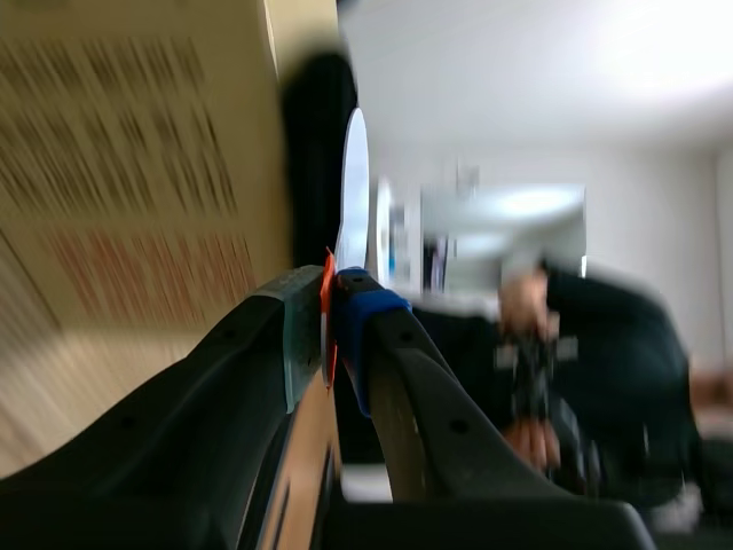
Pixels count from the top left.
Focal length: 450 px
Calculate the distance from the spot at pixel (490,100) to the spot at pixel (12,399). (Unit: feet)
7 feet
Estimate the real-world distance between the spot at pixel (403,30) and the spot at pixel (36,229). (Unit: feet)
5 feet
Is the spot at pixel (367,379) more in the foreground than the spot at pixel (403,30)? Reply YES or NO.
YES
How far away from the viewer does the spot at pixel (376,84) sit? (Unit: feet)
6 feet
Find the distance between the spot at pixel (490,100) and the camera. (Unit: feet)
6 feet
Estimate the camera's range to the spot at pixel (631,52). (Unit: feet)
5 feet
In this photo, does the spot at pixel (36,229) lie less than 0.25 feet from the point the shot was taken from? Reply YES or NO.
NO
